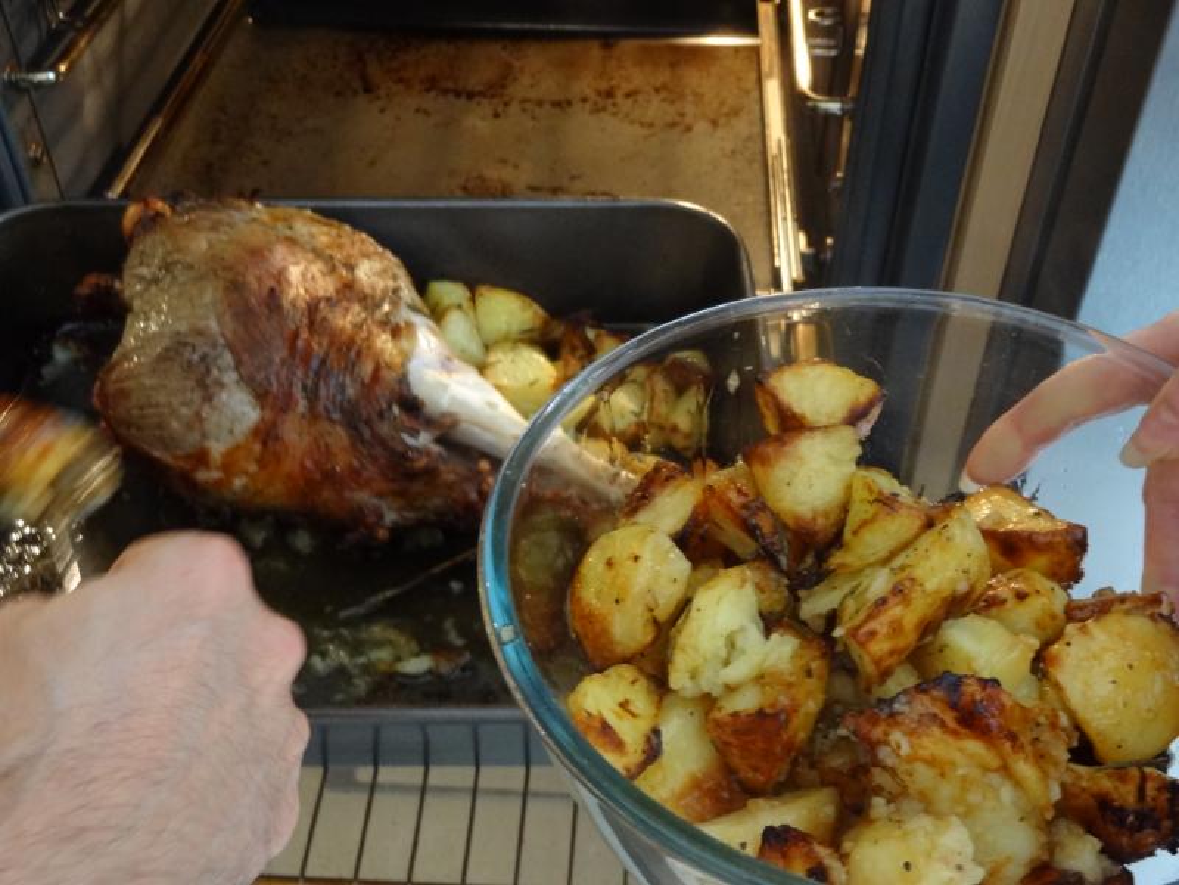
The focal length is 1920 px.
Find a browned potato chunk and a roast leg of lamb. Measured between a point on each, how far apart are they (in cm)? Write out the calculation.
Browned potato chunk: pixel (912, 595), depth ≈ 67.9 cm
Roast leg of lamb: pixel (302, 373), depth ≈ 107.1 cm
Offset across the image ≈ 29.0 cm
Depth offset = 107.1 - 67.9 = 39.2 cm
Distance = √(offset across the image² + depth offset²) = √(29.0² + 39.2²) = 48.8 cm
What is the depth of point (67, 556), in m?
1.10
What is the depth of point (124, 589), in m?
0.74
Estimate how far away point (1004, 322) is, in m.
0.78
